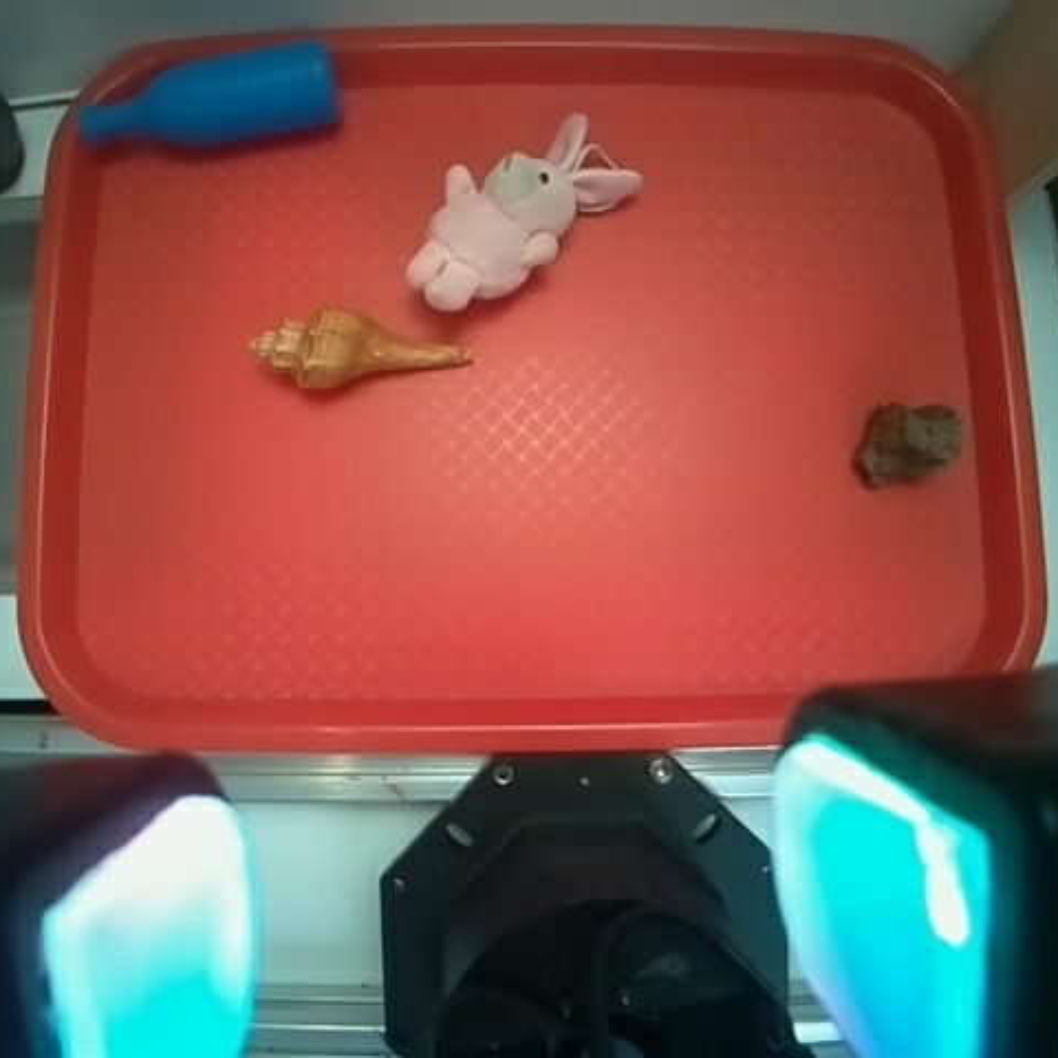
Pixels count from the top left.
Measured across, the blue bottle comes to 1.3 inches.
The camera sees the blue bottle at a depth of 11.2 inches.
